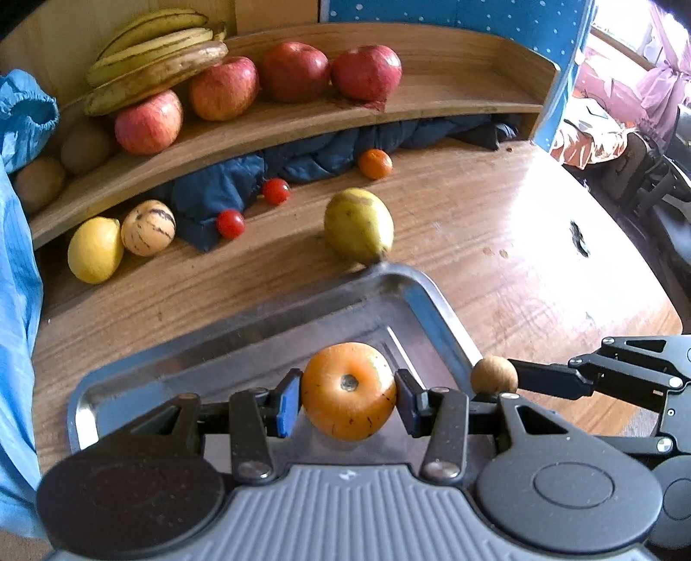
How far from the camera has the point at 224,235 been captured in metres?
0.256

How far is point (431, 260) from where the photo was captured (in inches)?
10.43

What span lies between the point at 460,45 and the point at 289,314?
0.422 meters

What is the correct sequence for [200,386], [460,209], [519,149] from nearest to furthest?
[200,386] < [460,209] < [519,149]

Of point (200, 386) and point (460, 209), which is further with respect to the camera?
point (460, 209)

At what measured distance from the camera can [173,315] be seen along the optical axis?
0.744 ft

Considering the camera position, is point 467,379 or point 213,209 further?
point 213,209

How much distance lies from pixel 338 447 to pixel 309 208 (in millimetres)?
207

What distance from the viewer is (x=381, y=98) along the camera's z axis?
27.4cm

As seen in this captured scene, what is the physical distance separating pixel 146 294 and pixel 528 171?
17.88 inches

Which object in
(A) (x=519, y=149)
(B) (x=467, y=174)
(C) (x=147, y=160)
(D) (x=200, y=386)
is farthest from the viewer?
(A) (x=519, y=149)

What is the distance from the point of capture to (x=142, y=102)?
0.182m

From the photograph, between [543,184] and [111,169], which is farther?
[543,184]

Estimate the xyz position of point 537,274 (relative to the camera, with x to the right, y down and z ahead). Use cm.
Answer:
(17.9, -2.3, 26.5)

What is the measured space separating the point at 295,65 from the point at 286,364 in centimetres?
25.5

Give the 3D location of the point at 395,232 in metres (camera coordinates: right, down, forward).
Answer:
(0.041, -0.059, 0.278)

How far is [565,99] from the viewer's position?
0.403 metres

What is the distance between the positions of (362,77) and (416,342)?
23.9cm

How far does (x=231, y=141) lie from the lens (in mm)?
236

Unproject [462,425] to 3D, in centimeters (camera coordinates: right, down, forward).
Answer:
(3.0, 3.3, 7.5)

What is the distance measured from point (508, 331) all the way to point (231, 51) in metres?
0.366

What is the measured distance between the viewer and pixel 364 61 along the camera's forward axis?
23.5cm

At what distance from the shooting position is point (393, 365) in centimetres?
21.8
